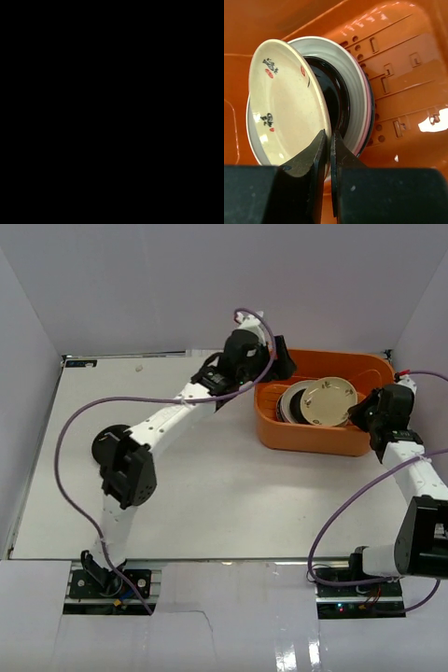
the cream plate @ (284, 107) observed depth = 8.1 inches
straight-line distance the spot at (321, 17) to the cream plate @ (284, 107) = 6.1 inches
measured depth of the spot at (360, 163) = 3.2 inches
Euclidean distance the spot at (427, 57) to the spot at (360, 163) = 8.1 inches
